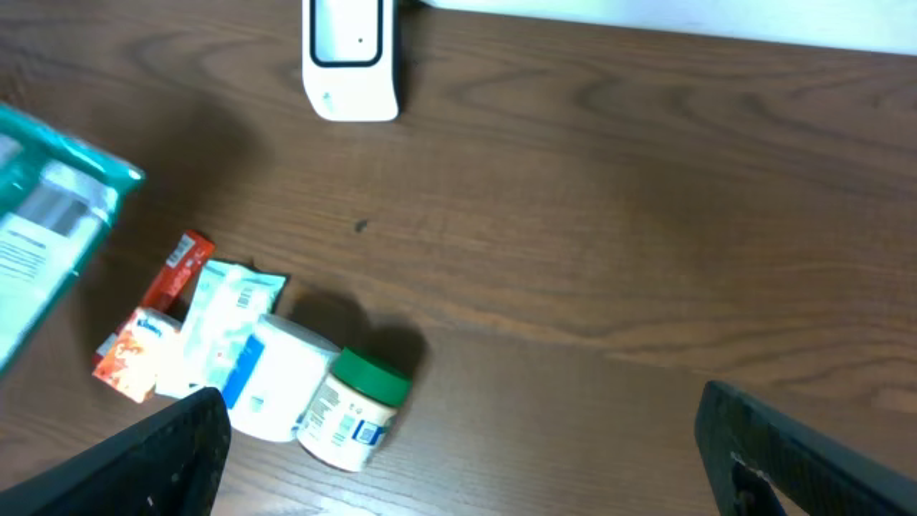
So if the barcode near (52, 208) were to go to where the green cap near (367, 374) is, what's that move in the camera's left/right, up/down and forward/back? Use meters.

Right 0.244 m; down 0.132 m; forward 0.013 m

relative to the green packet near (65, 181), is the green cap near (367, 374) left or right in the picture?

Right

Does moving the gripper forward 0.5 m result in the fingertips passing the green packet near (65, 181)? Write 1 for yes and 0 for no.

1

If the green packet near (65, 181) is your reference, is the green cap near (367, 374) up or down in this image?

Down

